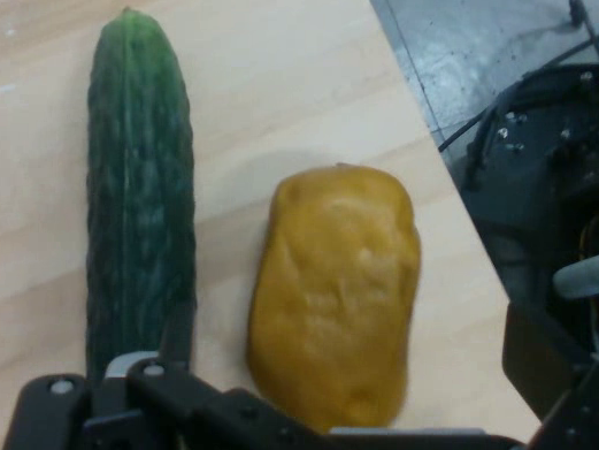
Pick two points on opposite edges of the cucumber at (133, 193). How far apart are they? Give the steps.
True size ≈ 3.6 cm
Endpoints: (87, 193), (193, 193)
Apparent size = 193 - 87 = 106 px
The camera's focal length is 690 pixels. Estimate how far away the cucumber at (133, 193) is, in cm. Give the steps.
Depth = focal length × true size / apparent size = 690 × 3.6 / 106 = 23.4 cm
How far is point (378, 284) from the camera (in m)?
0.218
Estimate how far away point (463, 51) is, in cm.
88.2
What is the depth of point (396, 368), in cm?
22.2
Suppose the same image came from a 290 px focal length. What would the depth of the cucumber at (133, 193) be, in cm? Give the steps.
Depth = focal length × true size / apparent size = 290 × 3.6 / 106 = 9.8 cm
